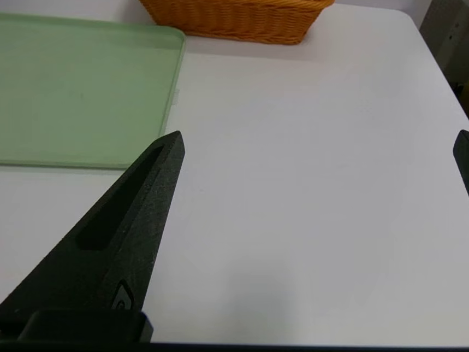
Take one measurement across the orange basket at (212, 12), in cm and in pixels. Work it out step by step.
Actual size ≈ 26.3 cm
Edges: (140, 1), (333, 1)
Apparent size = 333 - 140 = 193 px
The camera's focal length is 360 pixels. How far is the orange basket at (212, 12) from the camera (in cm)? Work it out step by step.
Distance = focal length * actual size / apparent size = 360 * 26.3 / 193 = 49.1 cm
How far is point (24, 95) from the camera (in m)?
0.408
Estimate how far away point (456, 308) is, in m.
0.314
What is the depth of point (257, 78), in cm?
49.1
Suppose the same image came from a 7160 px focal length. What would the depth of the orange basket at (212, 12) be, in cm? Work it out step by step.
Distance = focal length * actual size / apparent size = 7160 * 26.3 / 193 = 975.7 cm
